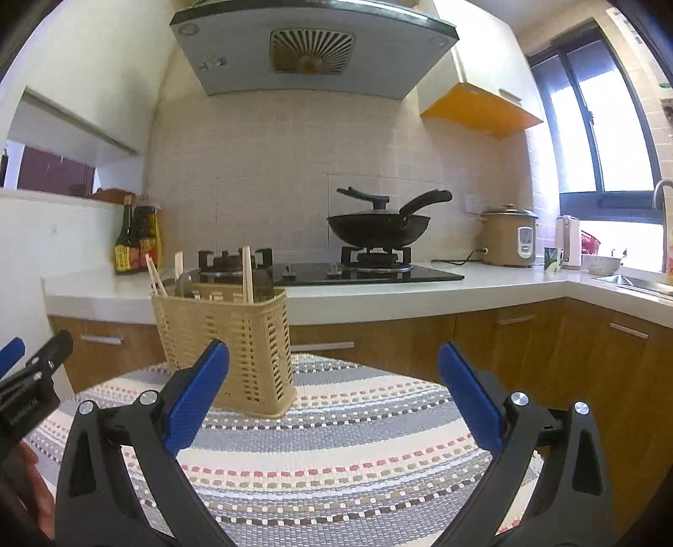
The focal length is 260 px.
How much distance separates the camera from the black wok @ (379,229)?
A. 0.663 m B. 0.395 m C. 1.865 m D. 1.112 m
A.
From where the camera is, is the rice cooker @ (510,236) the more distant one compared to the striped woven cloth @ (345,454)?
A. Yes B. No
A.
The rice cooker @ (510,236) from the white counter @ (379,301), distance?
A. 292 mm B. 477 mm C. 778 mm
C.
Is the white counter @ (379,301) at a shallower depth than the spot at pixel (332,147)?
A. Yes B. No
A.
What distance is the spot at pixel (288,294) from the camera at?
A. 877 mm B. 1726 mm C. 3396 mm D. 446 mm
D.
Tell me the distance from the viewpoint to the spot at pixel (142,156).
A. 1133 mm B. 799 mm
B.
